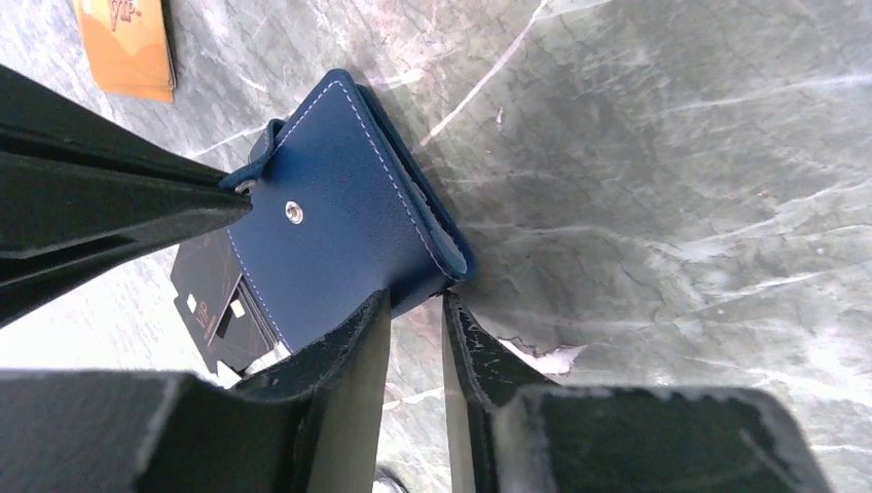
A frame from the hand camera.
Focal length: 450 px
[request] Report the depth value at the navy card holder at [347, 233]. [centimeters] Leave out the unit.
[reply] 15
[request] Does the end effector need a leftward or rightward shift to align with the navy card holder at [347, 233]?
[reply] left
[request] Is the gripper more to the left than the orange-gold card at [122, 28] is?
[reply] no
[request] How far forward must the end effector still travel before its fingertips draw level with the orange-gold card at [122, 28], in centimeters? Leave out the unit.
[reply] 14
